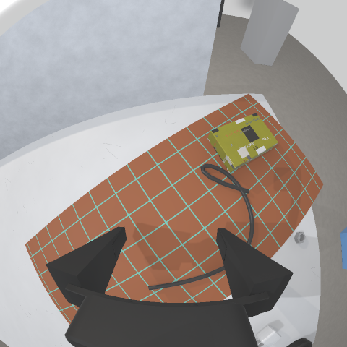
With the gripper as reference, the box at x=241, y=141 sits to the right.
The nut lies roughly 194 mm from the fingertips.
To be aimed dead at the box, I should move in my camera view up.
